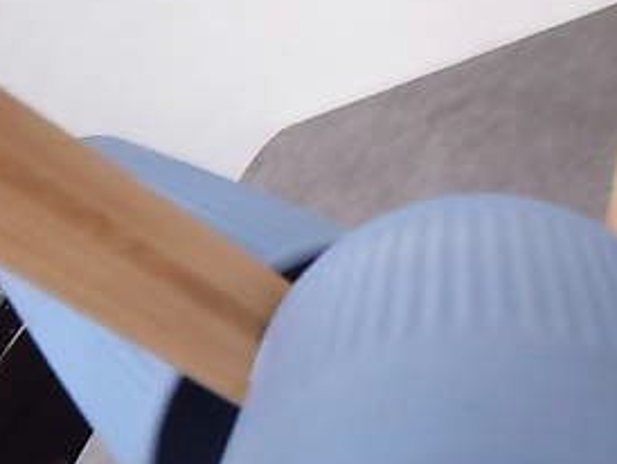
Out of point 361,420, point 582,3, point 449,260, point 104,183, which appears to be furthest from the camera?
point 582,3

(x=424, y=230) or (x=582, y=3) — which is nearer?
(x=424, y=230)

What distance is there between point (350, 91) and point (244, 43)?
0.318ft

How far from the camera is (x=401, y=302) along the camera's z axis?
0.107 m

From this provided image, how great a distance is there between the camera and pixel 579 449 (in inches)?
3.12

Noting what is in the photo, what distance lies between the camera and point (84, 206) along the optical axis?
168 mm

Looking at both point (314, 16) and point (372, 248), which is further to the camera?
point (314, 16)

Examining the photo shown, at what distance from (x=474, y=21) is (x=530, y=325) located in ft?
2.100

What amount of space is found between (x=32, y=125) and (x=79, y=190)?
0.041ft

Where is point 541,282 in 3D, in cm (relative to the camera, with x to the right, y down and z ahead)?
(2.5, 0.5, 10.7)

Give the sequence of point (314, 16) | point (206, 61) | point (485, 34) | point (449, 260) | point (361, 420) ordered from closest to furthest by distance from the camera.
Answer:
point (361, 420) < point (449, 260) < point (485, 34) < point (314, 16) < point (206, 61)

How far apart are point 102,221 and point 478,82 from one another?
22.51 inches

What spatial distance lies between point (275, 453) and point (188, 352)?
3.48 inches

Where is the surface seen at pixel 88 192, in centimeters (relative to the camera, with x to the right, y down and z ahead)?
(-3.5, -0.6, 16.9)

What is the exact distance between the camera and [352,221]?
0.739 m

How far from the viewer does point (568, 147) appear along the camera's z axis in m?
0.570

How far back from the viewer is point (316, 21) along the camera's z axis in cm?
79.8

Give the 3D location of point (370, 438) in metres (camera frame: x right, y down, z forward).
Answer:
(0.005, 0.017, 0.085)

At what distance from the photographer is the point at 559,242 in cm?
11.7

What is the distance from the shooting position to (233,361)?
182 mm

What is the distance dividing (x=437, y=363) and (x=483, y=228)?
1.21 inches

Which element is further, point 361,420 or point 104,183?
point 104,183

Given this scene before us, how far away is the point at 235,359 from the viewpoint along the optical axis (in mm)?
182
